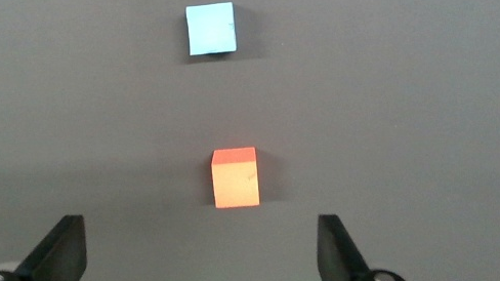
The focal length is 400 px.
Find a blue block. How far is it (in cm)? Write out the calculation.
Pixel: (211, 25)
Endpoints: (208, 4), (213, 52)
Apparent size = √((213 − 208)² + (52 − 4)²) = 48 px
Actual size ≈ 6.2 cm
Distance = focal length × actual size / apparent size = 400 × 6.2 / 48 = 51.7 cm
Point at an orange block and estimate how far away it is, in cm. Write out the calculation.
Pixel: (234, 164)
Endpoints: (232, 149), (237, 206)
Apparent size = √((237 − 232)² + (206 − 149)²) = 57 px
Actual size ≈ 8.0 cm
Distance = focal length × actual size / apparent size = 400 × 8.0 / 57 = 56.1 cm
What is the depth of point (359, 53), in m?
0.56
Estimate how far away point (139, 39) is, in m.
0.57
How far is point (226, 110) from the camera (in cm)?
58.1
